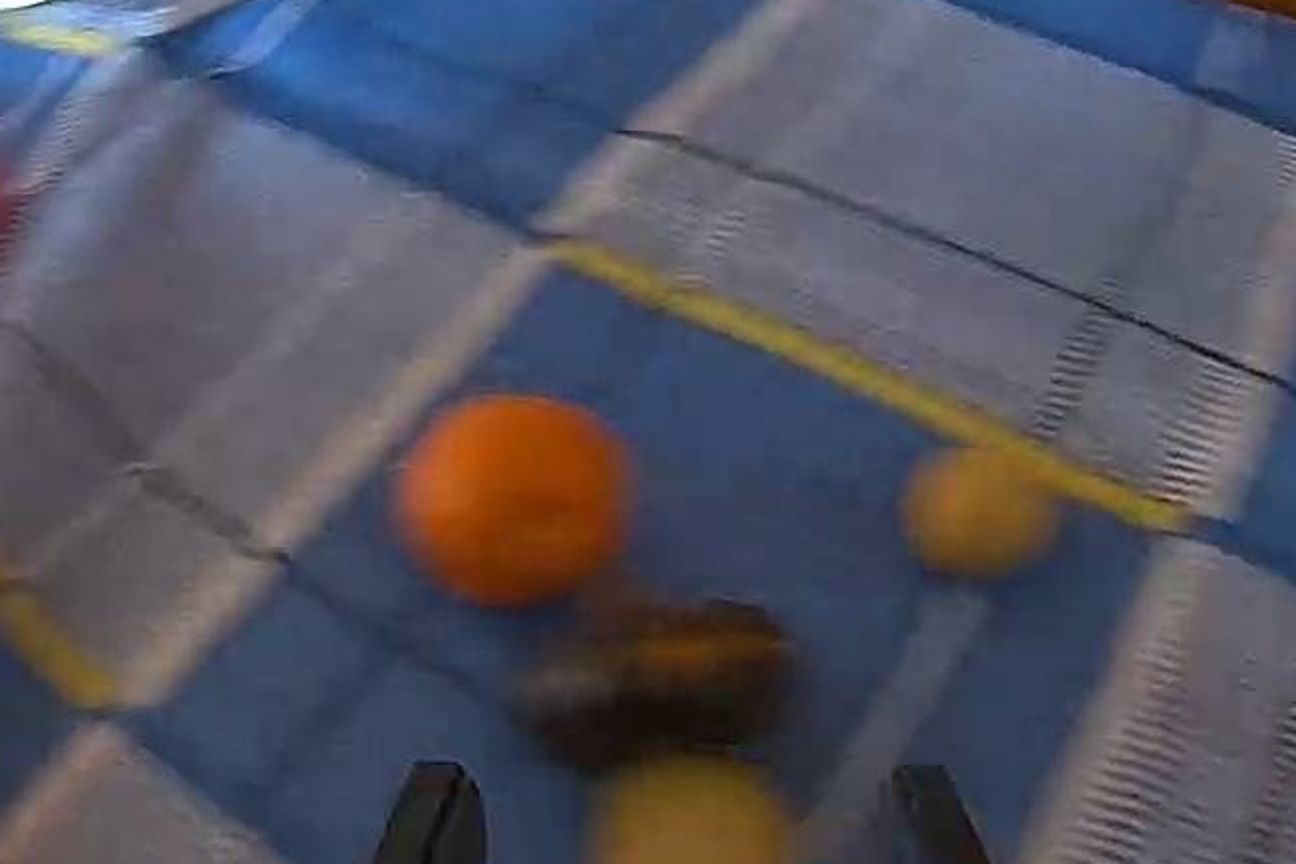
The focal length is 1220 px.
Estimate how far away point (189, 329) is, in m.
0.292
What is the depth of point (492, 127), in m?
0.335
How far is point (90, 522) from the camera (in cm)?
25.6
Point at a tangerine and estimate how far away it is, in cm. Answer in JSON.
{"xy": [508, 492], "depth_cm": 22.6}
